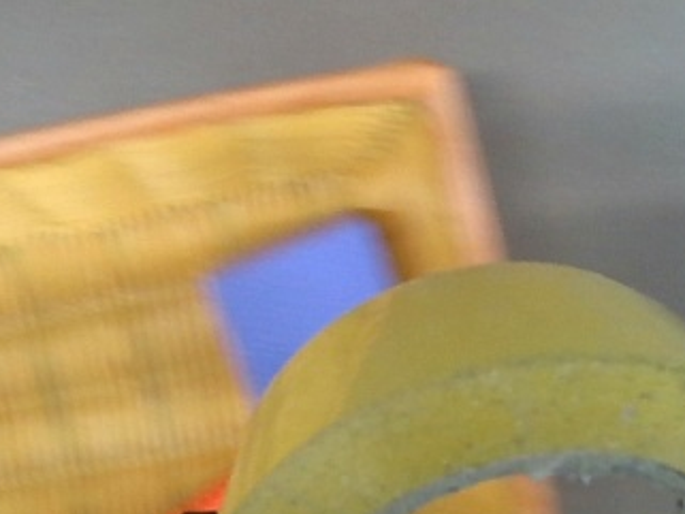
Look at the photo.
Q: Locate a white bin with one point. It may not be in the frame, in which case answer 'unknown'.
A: unknown
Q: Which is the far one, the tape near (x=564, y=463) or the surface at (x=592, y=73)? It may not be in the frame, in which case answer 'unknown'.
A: The surface at (x=592, y=73)
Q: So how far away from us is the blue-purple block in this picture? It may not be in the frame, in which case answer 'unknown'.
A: 11.6in
